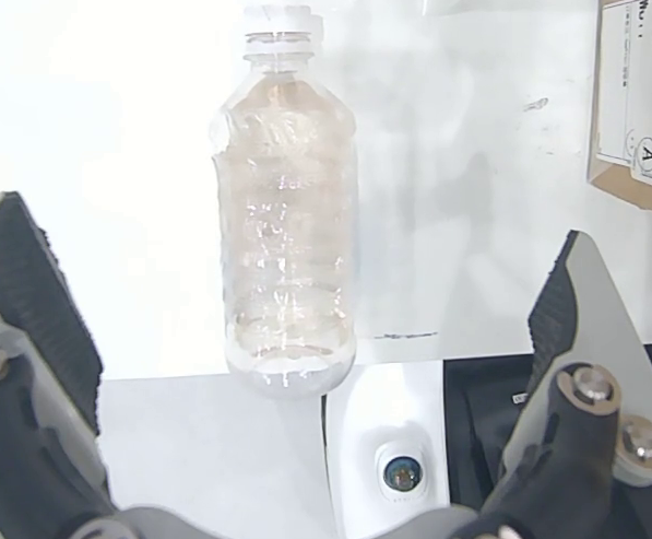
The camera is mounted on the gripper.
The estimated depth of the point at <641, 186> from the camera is 0.237 metres.
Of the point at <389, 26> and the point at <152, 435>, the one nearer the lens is the point at <389, 26>.
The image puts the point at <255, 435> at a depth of 1.102 metres.
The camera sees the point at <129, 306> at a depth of 0.303 metres.
